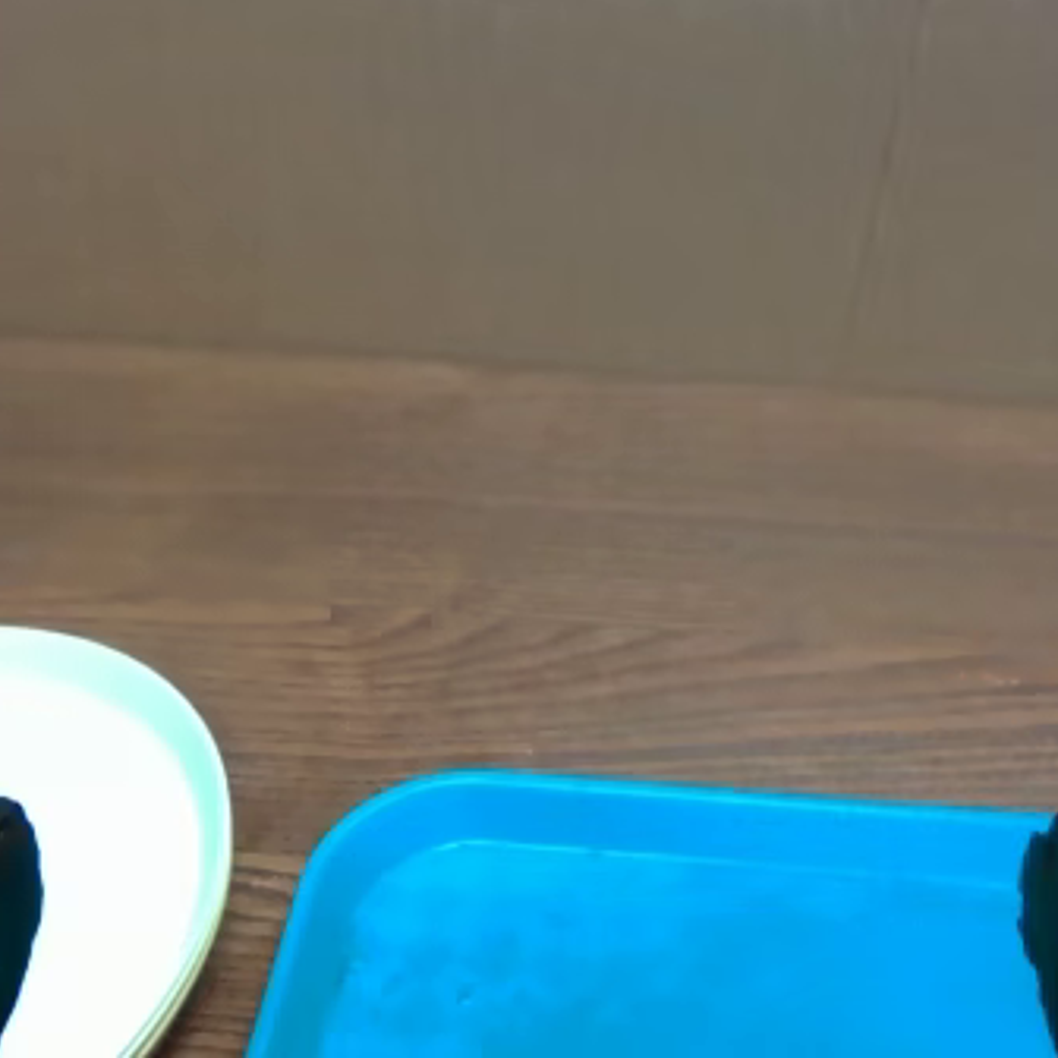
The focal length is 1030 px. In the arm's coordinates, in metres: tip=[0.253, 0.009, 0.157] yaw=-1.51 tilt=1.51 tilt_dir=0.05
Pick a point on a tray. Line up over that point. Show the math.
Tray: pixel (543, 914)
Going straight down, the gripper lands: below the image
Error right in the image: about 0.013 m
Error up in the image: about 0.121 m
Image right, in the arm's axes = (cos(yaw), sin(yaw)) = (cos(-1.51), sin(-1.51)) = (0.061, -0.998)
Image up, in the arm's axes = (-sin(yaw), cos(yaw)) = (0.998, 0.061)
Move = error right * image right + error up * image up = 0.013 * (0.061, -0.998) + 0.121 * (0.998, 0.061) = (0.122, -0.006) m
Target = tip + move = (0.253, 0.009) + (0.122, -0.006) = (0.375, 0.003) m
Length of the move = sqrt(0.122^2 + (-0.006)^2) = 0.122 m
Already lined up (within 0.02 m)? 0.122 >= 0.02, so no
